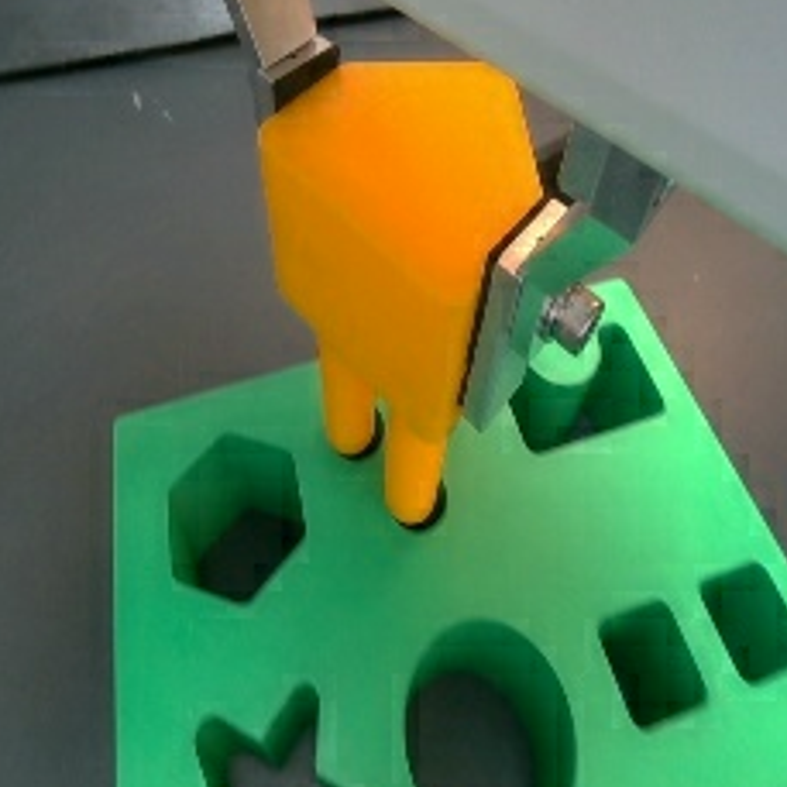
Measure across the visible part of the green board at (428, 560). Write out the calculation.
Physical size: about 23.5 cm
Edge pixels: (118, 560), (781, 560)
Size in the image = 781 - 118 = 663 px
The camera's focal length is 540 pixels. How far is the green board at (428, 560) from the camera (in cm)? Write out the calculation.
Depth = focal length * physical size / size in the image = 540 * 23.5 / 663 = 19.1 cm
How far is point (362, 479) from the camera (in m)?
0.20
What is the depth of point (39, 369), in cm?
28.9
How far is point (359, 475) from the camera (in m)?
0.20
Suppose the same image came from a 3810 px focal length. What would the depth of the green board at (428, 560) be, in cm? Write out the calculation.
Depth = focal length * physical size / size in the image = 3810 * 23.5 / 663 = 135.0 cm
